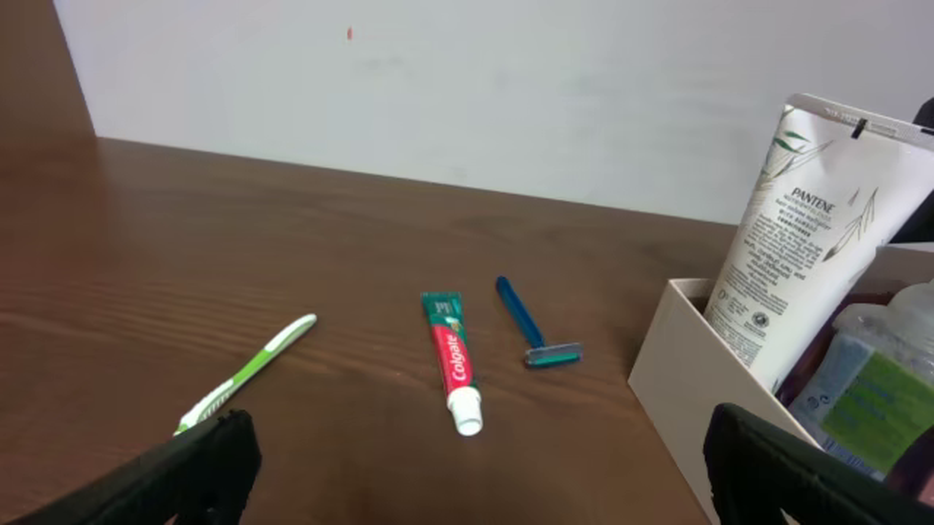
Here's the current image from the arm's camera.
Q: Setting something down next to the toothbrush at pixel [231, 387] but not between the toothbrush at pixel [231, 387] and the white lotion tube at pixel [844, 184], which side of the toothbrush at pixel [231, 387] should it go, right or left?
A: left
Q: Would an arrow drawn from the gripper pointing away from the toothbrush at pixel [231, 387] aim to the right or left?
A: right
Q: Would at least one of these be false in the camera view: 'the white lotion tube at pixel [844, 184] is left of the gripper', 'the gripper is right of the white lotion tube at pixel [844, 184]'?
A: yes
